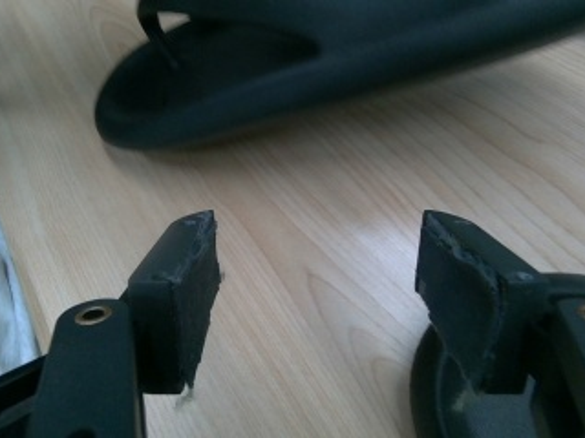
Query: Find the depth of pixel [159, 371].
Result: 7.2 cm
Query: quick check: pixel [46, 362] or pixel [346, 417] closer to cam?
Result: Pixel [46, 362]
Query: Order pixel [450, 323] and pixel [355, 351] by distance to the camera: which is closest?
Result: Pixel [450, 323]
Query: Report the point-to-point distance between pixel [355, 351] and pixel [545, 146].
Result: 13.3 cm
